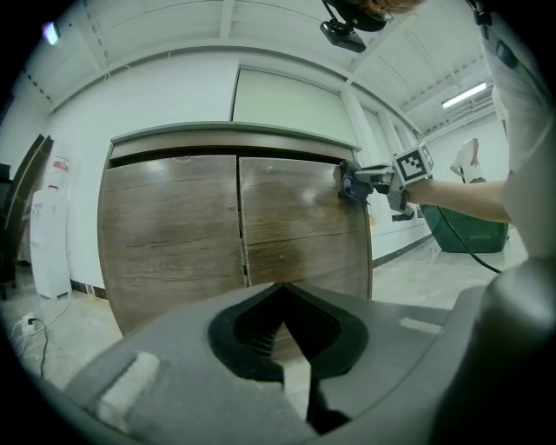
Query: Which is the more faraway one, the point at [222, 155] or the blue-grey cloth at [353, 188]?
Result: blue-grey cloth at [353, 188]
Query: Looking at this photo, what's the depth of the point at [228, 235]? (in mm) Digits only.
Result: 259
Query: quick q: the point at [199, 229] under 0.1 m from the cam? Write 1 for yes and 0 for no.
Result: 0
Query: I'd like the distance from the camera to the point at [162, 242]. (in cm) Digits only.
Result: 21.6
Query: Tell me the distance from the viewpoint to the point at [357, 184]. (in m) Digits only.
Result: 0.322
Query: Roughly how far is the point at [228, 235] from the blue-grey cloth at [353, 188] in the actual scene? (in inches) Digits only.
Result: 13.2
